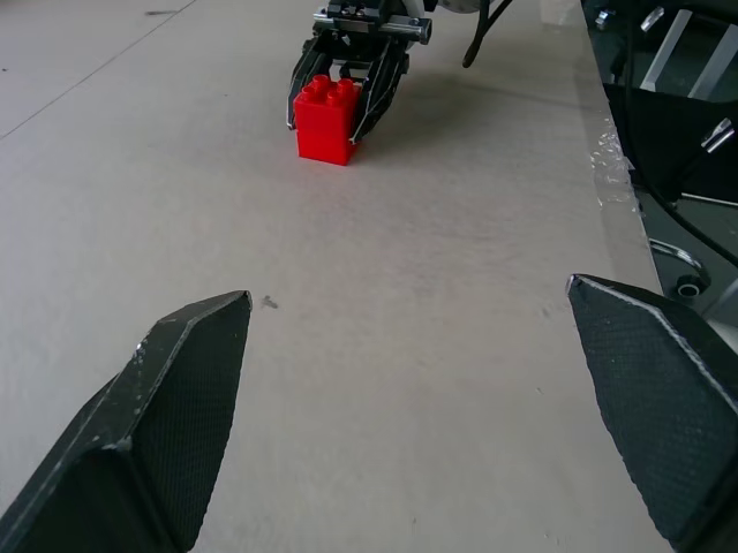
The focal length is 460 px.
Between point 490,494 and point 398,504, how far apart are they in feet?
0.101

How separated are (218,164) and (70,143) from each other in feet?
0.335

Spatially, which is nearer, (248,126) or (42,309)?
(42,309)

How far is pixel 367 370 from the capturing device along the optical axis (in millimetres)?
181

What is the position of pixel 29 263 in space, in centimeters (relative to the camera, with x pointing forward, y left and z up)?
(21.7, 16.4, 0.7)

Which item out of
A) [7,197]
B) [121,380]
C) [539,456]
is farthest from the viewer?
[7,197]

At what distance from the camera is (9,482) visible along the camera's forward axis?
0.150 meters

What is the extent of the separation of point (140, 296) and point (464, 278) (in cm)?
14.9

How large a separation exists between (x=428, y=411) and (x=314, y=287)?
0.077 meters

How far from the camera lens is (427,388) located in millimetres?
176

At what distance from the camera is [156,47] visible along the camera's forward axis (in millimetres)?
386

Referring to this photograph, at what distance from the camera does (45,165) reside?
27.1 centimetres

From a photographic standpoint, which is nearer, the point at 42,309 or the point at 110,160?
the point at 42,309

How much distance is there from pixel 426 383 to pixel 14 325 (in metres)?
0.176

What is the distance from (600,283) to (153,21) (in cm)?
48.4

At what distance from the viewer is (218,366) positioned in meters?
0.083

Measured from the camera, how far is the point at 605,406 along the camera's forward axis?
0.285 ft

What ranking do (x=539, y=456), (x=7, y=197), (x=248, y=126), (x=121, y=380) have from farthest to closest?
1. (x=248, y=126)
2. (x=7, y=197)
3. (x=539, y=456)
4. (x=121, y=380)

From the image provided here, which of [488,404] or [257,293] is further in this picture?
[257,293]

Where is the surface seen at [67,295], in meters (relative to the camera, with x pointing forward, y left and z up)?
(0.204, 0.137, -0.008)

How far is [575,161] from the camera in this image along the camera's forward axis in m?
0.281

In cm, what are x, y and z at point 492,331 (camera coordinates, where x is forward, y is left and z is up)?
(19.5, -5.3, -2.3)

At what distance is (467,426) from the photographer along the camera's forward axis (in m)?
0.165
